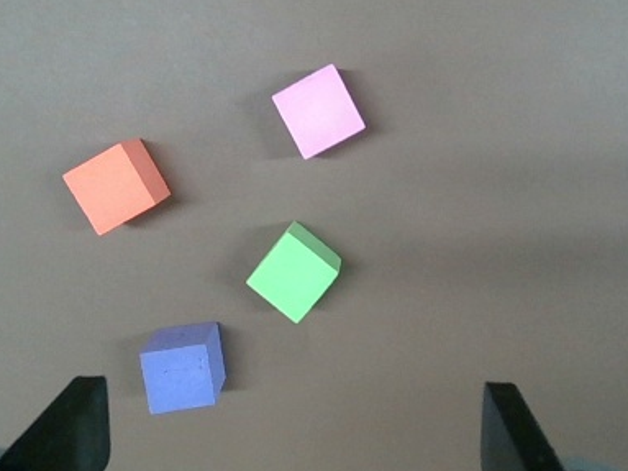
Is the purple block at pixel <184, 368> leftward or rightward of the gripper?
left
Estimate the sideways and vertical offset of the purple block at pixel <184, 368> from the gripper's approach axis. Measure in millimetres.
129 mm to the left, then 150 mm down
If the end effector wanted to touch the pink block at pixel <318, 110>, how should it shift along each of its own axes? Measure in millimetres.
5 mm to the left, then 83 mm up, then 391 mm forward
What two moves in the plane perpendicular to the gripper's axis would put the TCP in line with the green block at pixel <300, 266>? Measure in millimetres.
22 mm to the left, then 55 mm down
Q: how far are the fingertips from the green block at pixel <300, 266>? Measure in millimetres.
404 mm
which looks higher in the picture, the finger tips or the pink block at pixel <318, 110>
the pink block at pixel <318, 110>
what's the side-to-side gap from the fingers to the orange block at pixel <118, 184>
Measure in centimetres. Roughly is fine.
18 cm to the left
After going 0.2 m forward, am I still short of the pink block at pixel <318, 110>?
yes
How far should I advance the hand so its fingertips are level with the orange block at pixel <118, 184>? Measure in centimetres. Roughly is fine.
40 cm
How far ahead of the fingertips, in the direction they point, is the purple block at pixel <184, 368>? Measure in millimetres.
402 mm
